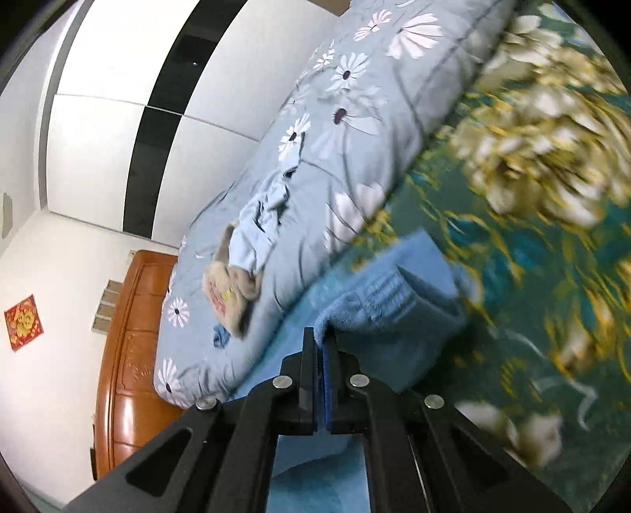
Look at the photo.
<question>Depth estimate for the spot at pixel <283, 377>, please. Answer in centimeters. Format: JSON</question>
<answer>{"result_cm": 8.2}</answer>
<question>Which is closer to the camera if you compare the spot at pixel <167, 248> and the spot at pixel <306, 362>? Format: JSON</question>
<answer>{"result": "spot at pixel <306, 362>"}</answer>
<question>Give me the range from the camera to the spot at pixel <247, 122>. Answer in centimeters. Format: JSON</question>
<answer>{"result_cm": 121.9}</answer>
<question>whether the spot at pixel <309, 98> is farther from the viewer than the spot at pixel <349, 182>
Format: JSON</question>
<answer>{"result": true}</answer>
